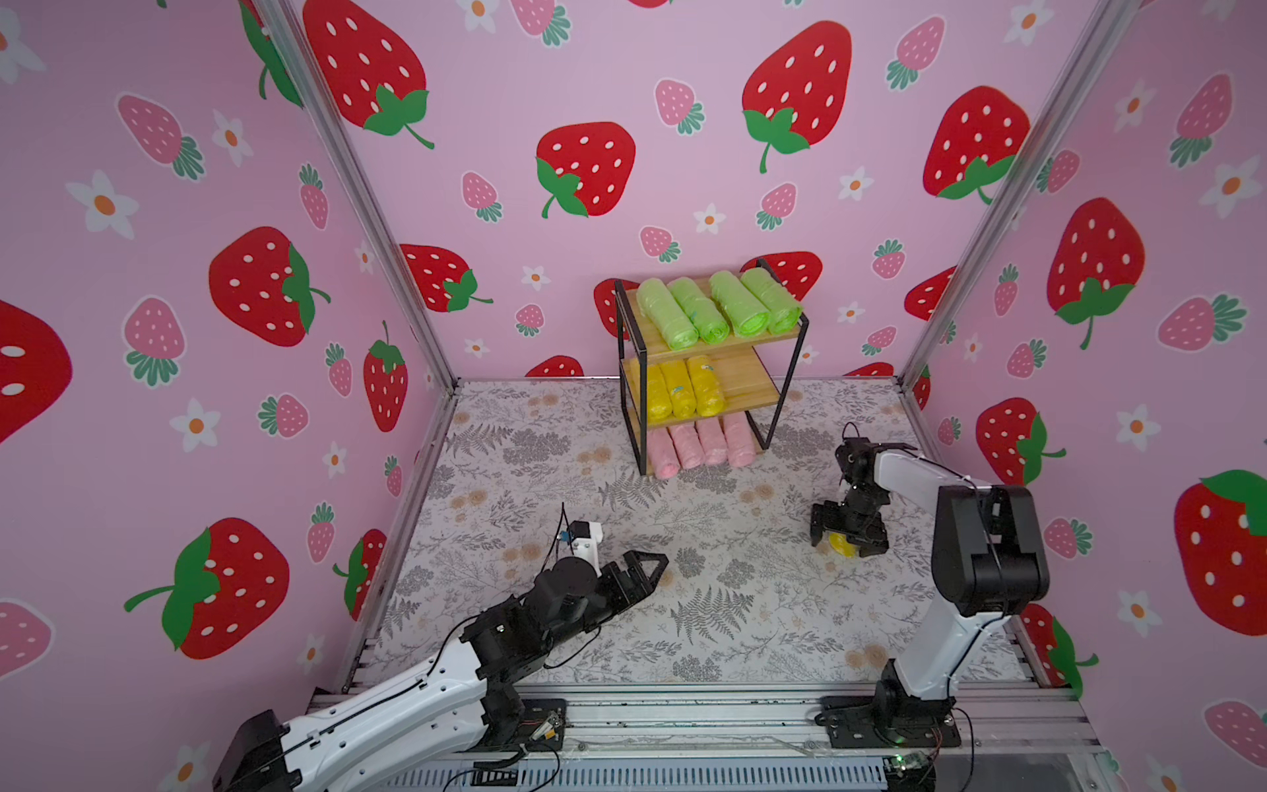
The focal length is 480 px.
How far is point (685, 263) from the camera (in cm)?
102.6
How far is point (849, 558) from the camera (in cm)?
92.6
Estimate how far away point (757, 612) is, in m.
0.868
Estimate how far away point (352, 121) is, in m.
0.808
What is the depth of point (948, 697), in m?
0.625
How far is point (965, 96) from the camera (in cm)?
79.3
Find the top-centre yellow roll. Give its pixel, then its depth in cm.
(683, 397), 90.2 cm
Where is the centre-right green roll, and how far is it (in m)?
(783, 314), 0.803 m
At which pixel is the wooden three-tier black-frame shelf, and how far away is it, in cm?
(756, 368), 102.9 cm
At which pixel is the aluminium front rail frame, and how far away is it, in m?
(1040, 739), 0.739 m
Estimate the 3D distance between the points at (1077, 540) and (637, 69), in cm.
102.6
